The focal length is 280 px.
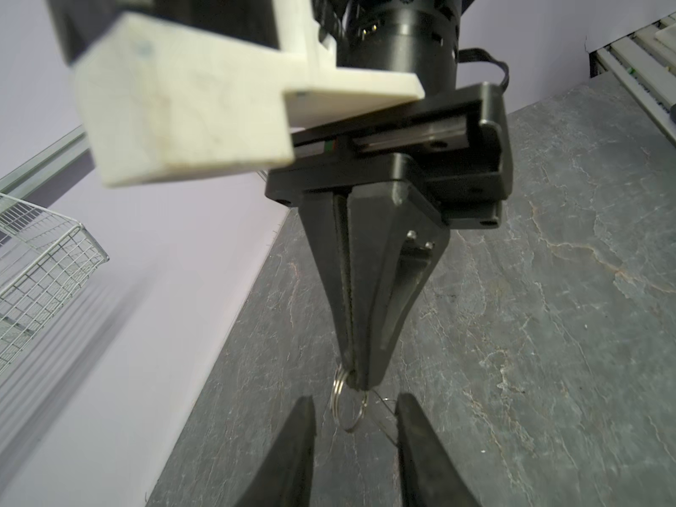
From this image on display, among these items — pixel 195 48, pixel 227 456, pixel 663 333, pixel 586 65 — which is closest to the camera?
pixel 195 48

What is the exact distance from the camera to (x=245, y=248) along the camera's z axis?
0.733 meters

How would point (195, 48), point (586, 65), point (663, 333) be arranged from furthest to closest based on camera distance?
point (586, 65) > point (663, 333) > point (195, 48)

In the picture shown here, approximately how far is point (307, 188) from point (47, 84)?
2.085 ft

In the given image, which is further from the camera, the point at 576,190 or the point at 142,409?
the point at 142,409

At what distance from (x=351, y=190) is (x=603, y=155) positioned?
42.3cm

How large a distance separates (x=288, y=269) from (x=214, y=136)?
1.915 ft

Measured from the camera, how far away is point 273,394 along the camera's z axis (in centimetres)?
42.9

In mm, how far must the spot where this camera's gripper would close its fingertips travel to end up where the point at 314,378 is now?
328

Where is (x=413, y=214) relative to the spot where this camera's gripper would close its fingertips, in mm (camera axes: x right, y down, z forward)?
(22, -62, 1)

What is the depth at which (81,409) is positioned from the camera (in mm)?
449

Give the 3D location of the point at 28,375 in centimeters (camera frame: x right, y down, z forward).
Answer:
(-43.2, 15.9, 41.8)

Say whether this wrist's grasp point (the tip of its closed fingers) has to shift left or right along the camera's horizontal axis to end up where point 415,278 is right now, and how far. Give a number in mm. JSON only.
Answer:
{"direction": "right", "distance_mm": 31}

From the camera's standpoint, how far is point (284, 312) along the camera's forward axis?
538 mm

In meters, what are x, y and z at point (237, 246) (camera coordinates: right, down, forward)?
(-0.248, -0.017, 0.715)

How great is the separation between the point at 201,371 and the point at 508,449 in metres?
0.543

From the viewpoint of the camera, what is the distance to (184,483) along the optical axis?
0.426 m

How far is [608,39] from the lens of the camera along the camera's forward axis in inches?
18.19

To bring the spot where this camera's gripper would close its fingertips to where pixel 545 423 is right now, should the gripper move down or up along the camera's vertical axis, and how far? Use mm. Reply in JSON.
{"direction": "down", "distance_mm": 82}

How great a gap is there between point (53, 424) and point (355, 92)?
1.978 feet

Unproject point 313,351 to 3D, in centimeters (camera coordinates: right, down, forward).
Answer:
(-3.6, 13.8, 43.4)

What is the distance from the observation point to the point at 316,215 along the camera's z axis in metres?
0.111

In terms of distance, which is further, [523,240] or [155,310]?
[155,310]

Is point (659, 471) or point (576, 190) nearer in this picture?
point (659, 471)

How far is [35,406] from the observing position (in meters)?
0.417

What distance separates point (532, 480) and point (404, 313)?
202 millimetres

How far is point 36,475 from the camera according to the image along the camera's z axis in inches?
15.92
